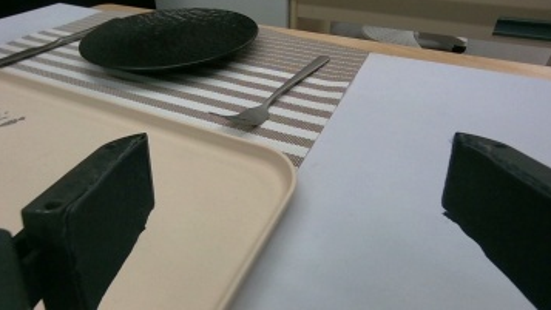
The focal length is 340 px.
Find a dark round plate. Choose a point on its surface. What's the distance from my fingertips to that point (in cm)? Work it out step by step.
Where the fingertips would meet: pixel (294, 144), depth: about 11.2 cm
Dark round plate: pixel (167, 39), depth: about 42.5 cm
Ahead = object depth - fingertip depth = 42.5 - 11.2 = 31.3 cm
Right of the fingertips: about -13.6 cm
Down from the fingertips: about -11.5 cm
Straight-line distance = sqrt(ahead^2 + right^2 + down^2) = sqrt(31.3^2 + (-13.6)^2 + (-11.5)^2) = 36.0 cm
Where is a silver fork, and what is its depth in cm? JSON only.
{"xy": [250, 117], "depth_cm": 28.5}
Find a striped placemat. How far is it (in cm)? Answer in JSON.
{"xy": [221, 88], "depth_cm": 33.1}
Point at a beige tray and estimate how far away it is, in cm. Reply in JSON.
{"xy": [224, 178], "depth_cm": 22.2}
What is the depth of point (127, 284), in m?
0.16
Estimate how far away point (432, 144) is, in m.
0.25
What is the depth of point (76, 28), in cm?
49.9
